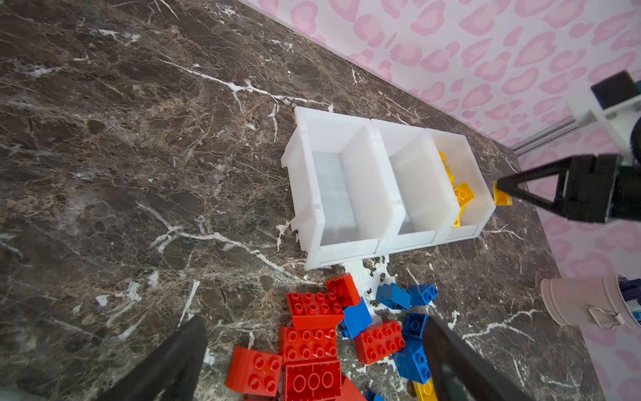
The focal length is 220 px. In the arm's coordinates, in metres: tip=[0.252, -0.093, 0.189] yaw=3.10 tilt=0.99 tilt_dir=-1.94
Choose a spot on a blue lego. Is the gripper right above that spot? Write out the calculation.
Blue lego: pixel (357, 320)
Going straight down, the gripper lands at: (239, 319)
Offset right in the picture ≈ 0.141 m
Offset up in the picture ≈ -0.003 m
Picture right, in the arm's axes = (cos(yaw), sin(yaw)) = (cos(3.10), sin(3.10)) = (-0.999, 0.042)
Picture up, in the arm's axes = (-sin(yaw), cos(yaw)) = (-0.042, -0.999)
Move = offset right * picture right + offset up * picture up = 0.141 * (-0.999, 0.042) + (-0.003) * (-0.042, -0.999) = (-0.141, 0.009) m
New position = tip + move = (0.252, -0.093) + (-0.141, 0.009) = (0.111, -0.084) m
Length of the move = sqrt((-0.141)^2 + 0.009^2) = 0.141 m
Lined up (within 0.02 m)? 0.141 >= 0.02, so no
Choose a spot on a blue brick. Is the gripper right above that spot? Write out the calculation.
Blue brick: pixel (410, 361)
Going straight down, the gripper lands at: (239, 319)
Offset right in the picture ≈ 0.206 m
Offset up in the picture ≈ -0.045 m
Picture right, in the arm's axes = (cos(yaw), sin(yaw)) = (cos(3.10), sin(3.10)) = (-0.999, 0.042)
Picture up, in the arm's axes = (-sin(yaw), cos(yaw)) = (-0.042, -0.999)
Move = offset right * picture right + offset up * picture up = 0.206 * (-0.999, 0.042) + (-0.045) * (-0.042, -0.999) = (-0.204, 0.054) m
New position = tip + move = (0.252, -0.093) + (-0.204, 0.054) = (0.048, -0.039) m
Length of the move = sqrt((-0.204)^2 + 0.054^2) = 0.211 m
Lined up (within 0.02 m)? 0.211 >= 0.02, so no
